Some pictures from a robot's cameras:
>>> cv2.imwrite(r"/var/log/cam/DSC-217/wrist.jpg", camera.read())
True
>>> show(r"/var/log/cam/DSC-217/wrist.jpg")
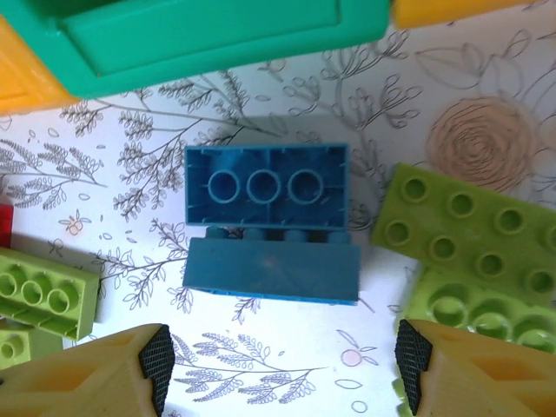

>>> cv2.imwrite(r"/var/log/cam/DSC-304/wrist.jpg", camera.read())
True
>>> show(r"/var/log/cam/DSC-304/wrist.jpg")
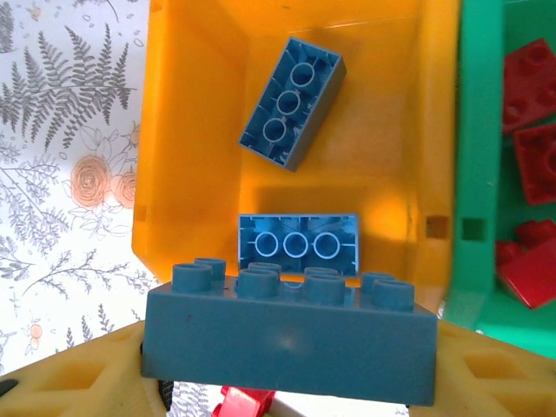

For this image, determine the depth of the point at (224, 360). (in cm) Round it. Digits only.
7
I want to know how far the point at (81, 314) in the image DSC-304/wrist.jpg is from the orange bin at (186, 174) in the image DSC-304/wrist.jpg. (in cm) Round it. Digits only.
17
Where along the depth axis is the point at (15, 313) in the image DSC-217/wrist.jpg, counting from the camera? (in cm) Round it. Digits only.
17
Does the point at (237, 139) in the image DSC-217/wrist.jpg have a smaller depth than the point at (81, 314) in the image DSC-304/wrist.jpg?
yes
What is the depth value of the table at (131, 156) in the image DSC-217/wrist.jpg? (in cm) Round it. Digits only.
16
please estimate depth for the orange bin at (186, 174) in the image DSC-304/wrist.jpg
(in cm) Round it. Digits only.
16
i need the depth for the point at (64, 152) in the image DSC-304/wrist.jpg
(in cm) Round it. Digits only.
27
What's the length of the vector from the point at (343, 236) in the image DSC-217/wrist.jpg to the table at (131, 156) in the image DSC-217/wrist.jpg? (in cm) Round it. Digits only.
11
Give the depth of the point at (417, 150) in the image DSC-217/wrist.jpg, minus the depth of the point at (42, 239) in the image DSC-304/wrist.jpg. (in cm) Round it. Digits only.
-13
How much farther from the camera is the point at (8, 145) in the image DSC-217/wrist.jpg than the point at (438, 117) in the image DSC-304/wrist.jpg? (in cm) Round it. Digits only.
7
